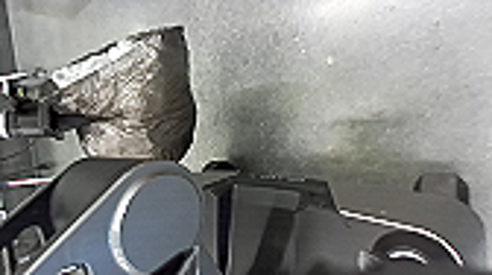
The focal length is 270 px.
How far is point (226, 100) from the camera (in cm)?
86.8
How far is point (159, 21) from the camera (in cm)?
105.6
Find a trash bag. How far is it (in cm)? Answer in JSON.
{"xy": [124, 86], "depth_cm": 51.6}
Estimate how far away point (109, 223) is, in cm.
24.1
